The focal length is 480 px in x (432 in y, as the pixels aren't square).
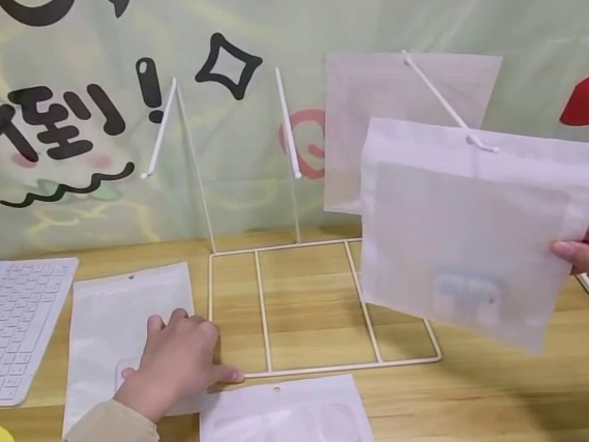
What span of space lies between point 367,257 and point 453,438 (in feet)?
0.671

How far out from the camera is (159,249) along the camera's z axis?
2.287ft

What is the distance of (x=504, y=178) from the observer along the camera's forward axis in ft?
1.211

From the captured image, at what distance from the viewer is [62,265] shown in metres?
0.672

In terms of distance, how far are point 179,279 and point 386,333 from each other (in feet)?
0.901

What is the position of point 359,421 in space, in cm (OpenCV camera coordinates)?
(6.2, 21.7, 48.1)

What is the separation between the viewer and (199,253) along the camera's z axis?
679 mm

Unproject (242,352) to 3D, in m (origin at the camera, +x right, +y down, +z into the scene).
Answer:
(-0.062, 0.171, 0.563)

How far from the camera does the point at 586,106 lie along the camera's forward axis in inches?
23.26

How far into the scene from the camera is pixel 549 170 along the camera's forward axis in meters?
0.349

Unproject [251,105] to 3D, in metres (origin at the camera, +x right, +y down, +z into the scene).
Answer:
(-0.049, -0.142, 0.543)

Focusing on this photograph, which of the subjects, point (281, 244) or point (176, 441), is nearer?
point (176, 441)

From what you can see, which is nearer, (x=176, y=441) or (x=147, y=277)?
(x=176, y=441)

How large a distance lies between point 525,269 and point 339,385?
22.9cm

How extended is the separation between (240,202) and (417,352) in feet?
0.977

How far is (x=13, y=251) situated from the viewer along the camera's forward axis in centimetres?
69.3

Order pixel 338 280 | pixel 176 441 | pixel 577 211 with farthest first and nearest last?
pixel 338 280 → pixel 176 441 → pixel 577 211

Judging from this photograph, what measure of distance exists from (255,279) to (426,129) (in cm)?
33.9

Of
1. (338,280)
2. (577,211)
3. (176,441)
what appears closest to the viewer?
(577,211)

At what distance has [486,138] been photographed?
0.365 metres

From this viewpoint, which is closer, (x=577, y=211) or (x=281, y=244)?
(x=577, y=211)

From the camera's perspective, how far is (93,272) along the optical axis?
25.97 inches

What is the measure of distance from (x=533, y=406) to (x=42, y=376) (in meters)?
0.528
